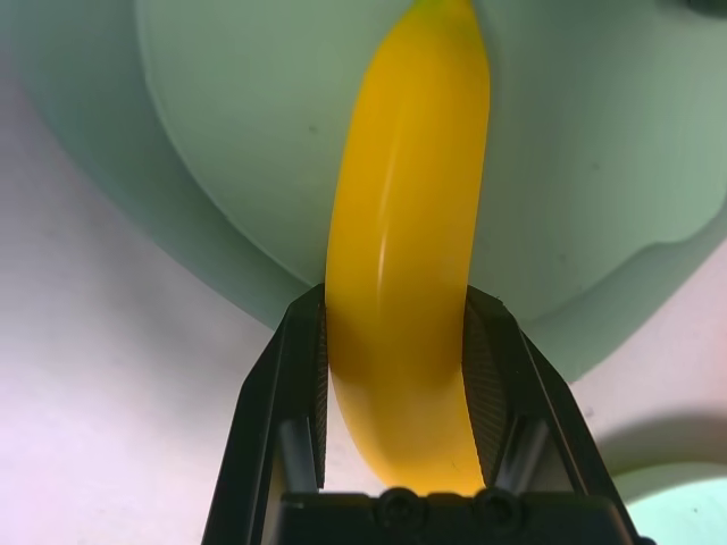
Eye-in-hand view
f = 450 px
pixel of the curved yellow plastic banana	[400, 227]
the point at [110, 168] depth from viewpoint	5.1 in
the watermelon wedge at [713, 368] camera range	Not found
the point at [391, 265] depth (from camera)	4.2 in
